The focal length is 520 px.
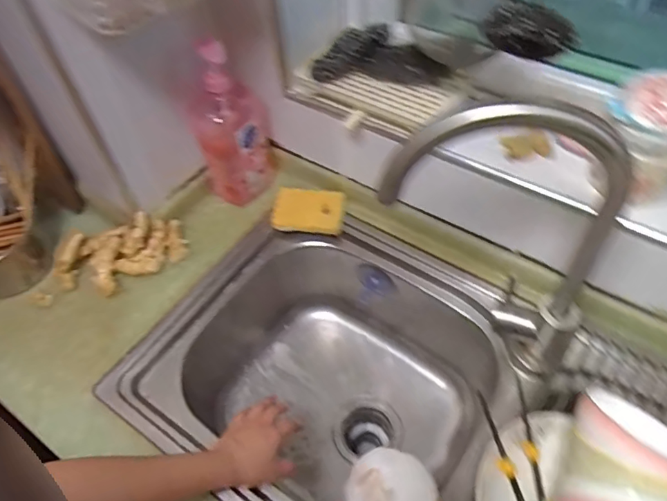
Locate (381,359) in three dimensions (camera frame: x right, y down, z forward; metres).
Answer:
(0.081, 0.186, 0.886)

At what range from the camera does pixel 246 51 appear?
699 millimetres

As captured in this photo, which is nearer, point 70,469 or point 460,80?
point 70,469

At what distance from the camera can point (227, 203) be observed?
2.885 ft

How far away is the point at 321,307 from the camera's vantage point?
3.099 feet

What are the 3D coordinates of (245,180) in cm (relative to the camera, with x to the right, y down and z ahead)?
(-14.5, -11.4, 85.3)

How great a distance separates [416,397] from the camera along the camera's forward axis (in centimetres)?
85.0

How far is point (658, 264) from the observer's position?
1.855 feet

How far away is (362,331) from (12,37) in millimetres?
677

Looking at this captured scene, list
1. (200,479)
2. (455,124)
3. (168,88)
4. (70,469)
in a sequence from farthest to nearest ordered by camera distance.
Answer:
(168,88) > (200,479) > (70,469) > (455,124)

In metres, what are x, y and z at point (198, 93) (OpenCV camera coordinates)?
(-0.190, -0.222, 0.733)

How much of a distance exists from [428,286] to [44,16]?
1.959 ft

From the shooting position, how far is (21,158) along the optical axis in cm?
80.3

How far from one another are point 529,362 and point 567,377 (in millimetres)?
53

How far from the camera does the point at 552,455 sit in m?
0.539

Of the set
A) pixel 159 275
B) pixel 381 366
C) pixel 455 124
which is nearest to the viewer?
pixel 455 124

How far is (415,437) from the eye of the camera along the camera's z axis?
84.8 cm

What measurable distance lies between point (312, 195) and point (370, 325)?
0.878ft

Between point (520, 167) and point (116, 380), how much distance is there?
1.945 ft

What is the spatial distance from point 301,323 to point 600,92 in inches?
23.65

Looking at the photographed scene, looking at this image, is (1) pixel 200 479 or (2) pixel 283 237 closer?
(1) pixel 200 479

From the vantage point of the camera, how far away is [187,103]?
0.740 metres

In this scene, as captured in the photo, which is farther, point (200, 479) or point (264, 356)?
point (264, 356)
